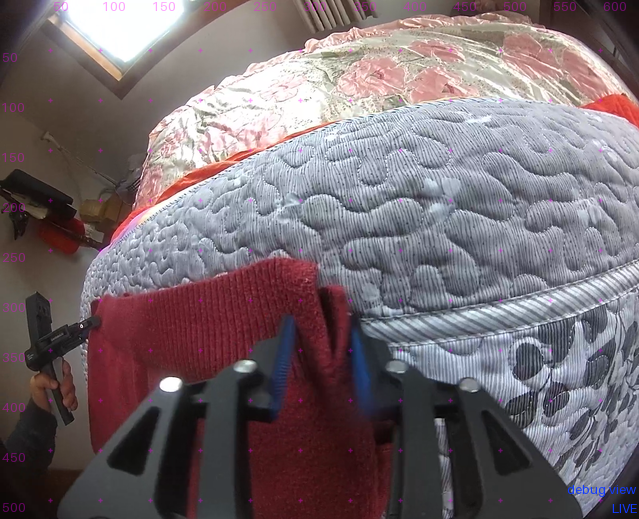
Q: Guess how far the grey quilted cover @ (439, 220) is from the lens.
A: about 4.2 inches
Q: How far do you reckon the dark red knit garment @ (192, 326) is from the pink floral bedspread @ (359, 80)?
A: about 26.8 inches
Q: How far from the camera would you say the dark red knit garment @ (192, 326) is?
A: about 6.0 inches
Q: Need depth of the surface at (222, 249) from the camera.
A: about 6.5 inches
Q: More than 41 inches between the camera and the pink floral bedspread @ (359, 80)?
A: nope
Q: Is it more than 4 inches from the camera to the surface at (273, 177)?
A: yep
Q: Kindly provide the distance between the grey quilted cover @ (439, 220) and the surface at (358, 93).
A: about 22.6 inches
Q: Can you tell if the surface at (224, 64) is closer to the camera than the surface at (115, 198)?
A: yep
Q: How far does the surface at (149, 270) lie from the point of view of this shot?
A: about 8.7 inches
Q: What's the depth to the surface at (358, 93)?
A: about 20.1 inches
